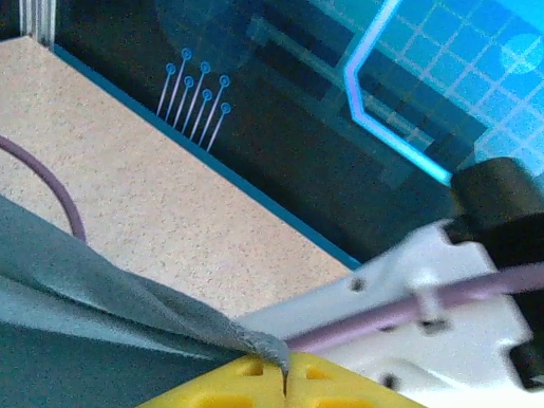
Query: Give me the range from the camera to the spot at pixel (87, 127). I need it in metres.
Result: 0.636
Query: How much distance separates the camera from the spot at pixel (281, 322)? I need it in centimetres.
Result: 14.6
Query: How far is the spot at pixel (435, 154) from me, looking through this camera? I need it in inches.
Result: 21.6
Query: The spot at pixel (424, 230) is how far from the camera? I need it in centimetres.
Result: 14.1
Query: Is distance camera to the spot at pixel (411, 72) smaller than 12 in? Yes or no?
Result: no
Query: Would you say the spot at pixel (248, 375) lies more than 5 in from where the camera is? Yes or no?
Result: no
